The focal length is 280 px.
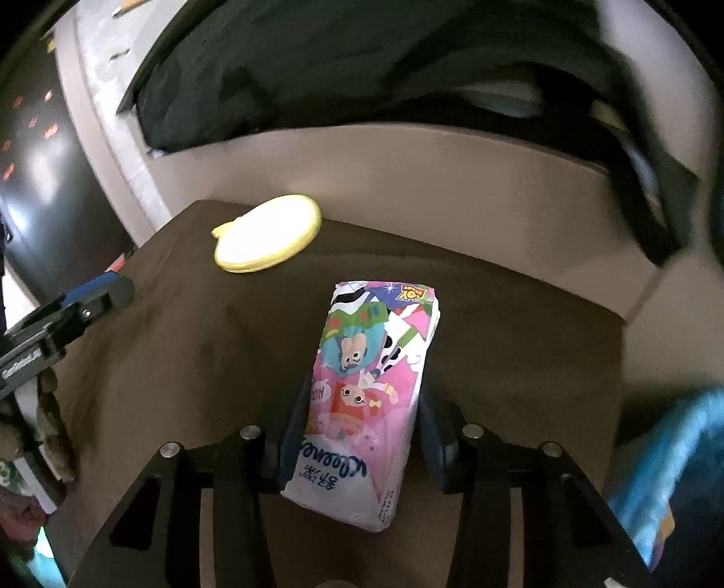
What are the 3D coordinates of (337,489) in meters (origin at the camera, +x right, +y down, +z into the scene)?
(-0.008, 0.066, 0.084)

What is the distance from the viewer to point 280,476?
0.065 meters

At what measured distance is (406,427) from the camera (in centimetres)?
9.4

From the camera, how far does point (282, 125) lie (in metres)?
0.207

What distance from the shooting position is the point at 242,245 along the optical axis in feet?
0.777

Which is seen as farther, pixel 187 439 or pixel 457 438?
pixel 187 439

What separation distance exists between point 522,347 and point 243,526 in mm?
159

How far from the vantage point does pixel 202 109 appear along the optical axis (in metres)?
0.209

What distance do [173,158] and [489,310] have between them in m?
0.565

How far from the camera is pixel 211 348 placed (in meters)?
0.181

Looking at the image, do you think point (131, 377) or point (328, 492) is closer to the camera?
point (328, 492)

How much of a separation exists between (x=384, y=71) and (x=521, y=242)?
0.141 metres

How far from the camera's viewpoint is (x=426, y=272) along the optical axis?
192 millimetres

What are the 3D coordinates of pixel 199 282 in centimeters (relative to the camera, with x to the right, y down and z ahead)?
(-15.6, -2.3, 23.7)

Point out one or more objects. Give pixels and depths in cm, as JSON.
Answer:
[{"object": "pink cartoon-printed tissue pack", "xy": [369, 385], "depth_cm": 10.4}, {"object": "brown table", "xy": [180, 362], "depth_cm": 17.8}]

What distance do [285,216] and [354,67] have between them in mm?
153

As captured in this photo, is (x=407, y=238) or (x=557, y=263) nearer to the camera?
(x=557, y=263)

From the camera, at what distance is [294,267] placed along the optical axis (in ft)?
0.727
